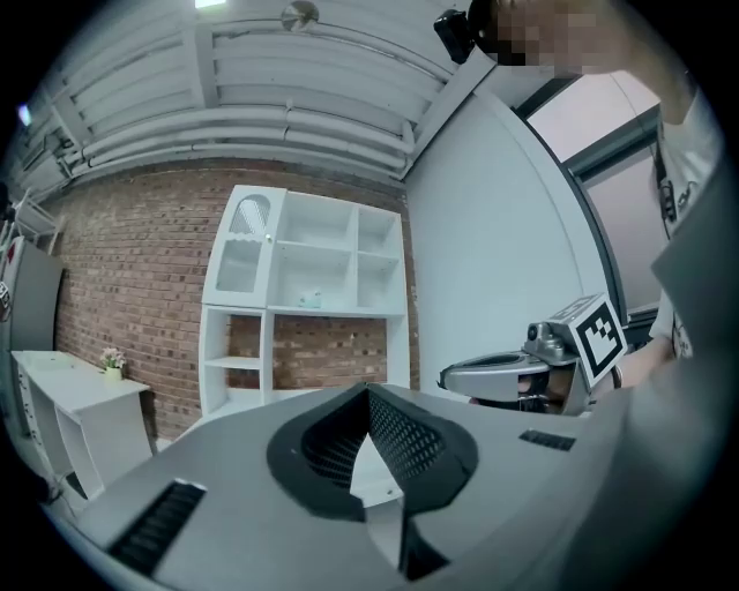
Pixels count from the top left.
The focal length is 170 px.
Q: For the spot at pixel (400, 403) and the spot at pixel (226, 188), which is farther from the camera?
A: The spot at pixel (226, 188).
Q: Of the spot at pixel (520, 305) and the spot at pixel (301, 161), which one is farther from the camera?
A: The spot at pixel (301, 161).
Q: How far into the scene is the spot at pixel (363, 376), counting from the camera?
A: About 1.089 meters.
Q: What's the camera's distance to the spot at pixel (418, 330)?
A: About 1.319 meters.
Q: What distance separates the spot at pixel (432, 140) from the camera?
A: About 1.182 meters.
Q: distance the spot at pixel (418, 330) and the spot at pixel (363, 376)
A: About 0.550 meters.
